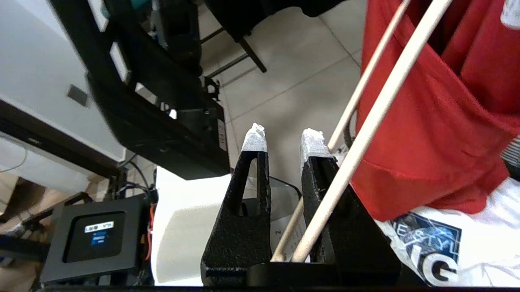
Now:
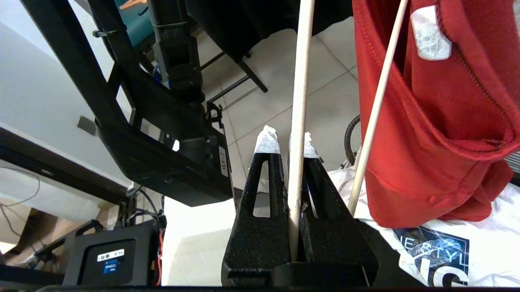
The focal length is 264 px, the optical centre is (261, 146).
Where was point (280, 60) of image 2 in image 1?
[281, 40]
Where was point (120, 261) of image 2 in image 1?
[108, 233]
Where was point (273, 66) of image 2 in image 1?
[274, 46]
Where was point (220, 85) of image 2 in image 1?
[217, 62]
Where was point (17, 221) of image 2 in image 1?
[3, 189]
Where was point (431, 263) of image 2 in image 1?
[422, 250]
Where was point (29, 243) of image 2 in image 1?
[16, 212]
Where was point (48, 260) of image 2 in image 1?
[36, 230]
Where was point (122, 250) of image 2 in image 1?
[111, 223]
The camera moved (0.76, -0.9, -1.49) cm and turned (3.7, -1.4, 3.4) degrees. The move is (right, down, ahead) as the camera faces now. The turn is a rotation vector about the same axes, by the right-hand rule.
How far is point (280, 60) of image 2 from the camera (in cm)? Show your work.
Match in image 1: (281, 40)
Lens distortion: small
Without the rotation = (281, 40) rotated by (-3.7, 1.4, -3.4) degrees = (281, 58)
Parallax in y = 58 - 60 = -2 px, too small to triangulate
Depth ≈ 148.4 cm
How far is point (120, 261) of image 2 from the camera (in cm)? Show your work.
Match in image 1: (108, 233)
Lens distortion: small
Without the rotation = (108, 233) rotated by (-3.7, 1.4, -3.4) degrees = (119, 260)
Parallax in x = 119 - 120 = -1 px, too small to triangulate
Depth ≈ 43.7 cm
